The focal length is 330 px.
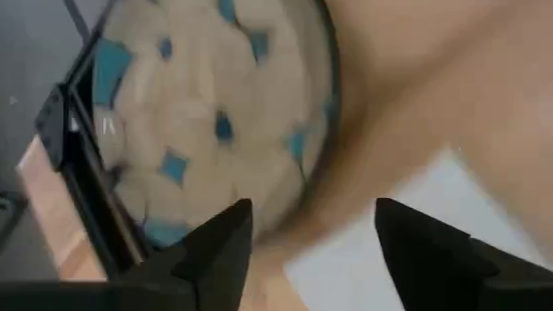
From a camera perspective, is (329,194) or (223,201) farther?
(223,201)

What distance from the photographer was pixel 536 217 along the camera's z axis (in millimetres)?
143

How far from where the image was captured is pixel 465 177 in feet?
0.514

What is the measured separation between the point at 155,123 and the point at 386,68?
0.610 ft

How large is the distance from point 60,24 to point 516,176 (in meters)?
2.005

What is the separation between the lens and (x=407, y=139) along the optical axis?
0.560ft

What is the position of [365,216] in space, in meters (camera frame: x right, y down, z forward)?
(0.051, 0.035, 0.183)

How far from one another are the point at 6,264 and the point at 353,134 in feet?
8.520

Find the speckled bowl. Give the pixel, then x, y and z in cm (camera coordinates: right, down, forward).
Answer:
(203, 105), at (-5.4, -3.7, 24.3)

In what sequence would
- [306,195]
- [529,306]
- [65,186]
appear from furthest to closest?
[65,186] > [306,195] > [529,306]

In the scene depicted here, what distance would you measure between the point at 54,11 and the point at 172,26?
1.845m

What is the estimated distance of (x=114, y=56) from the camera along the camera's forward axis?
0.899 ft

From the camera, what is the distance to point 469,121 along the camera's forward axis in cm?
15.6

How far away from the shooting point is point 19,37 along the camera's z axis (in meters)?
1.850

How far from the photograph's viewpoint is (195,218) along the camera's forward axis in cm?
24.8

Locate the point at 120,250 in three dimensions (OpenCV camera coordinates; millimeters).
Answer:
(-135, 83, 283)

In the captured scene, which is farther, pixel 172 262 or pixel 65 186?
pixel 65 186

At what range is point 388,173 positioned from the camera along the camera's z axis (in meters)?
0.176
